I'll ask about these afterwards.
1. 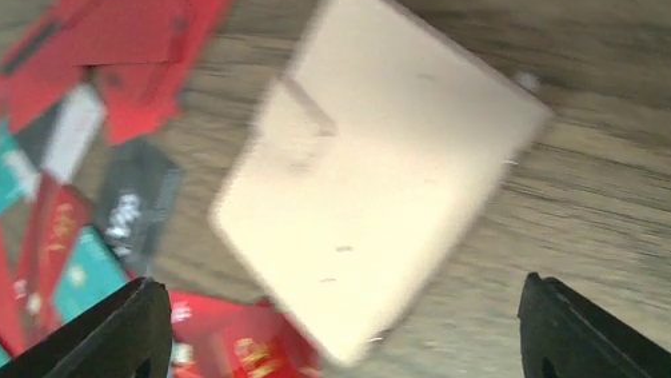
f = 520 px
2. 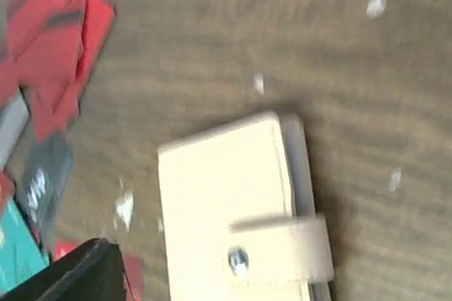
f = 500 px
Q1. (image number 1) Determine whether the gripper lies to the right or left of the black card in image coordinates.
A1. Right

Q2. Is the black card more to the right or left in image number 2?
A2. Left

